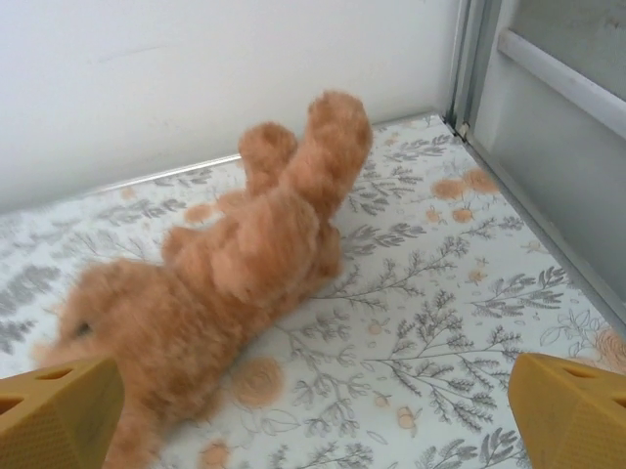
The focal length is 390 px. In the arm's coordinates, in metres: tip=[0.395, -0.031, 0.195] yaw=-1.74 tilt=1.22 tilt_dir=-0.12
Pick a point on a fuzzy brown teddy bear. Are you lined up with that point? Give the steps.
Fuzzy brown teddy bear: pixel (174, 321)
Spot straight below the gripper: below the image
Error right in the image ≈ -0.098 m
Error up in the image ≈ 0.079 m
Image right, in the arm's axes = (cos(yaw), sin(yaw)) = (cos(-1.74), sin(-1.74)) = (-0.168, -0.986)
Image up, in the arm's axes = (-sin(yaw), cos(yaw)) = (0.986, -0.168)
Move = error right * image right + error up * image up = -0.098 * (-0.168, -0.986) + 0.079 * (0.986, -0.168) = (0.094, 0.083) m
Goal = tip + move = (0.395, -0.031) + (0.094, 0.083) = (0.489, 0.052) m
Length of the move = sqrt(0.094^2 + 0.083^2) = 0.125 m
Lined up (within 0.02 m)? 0.125 >= 0.02, so no
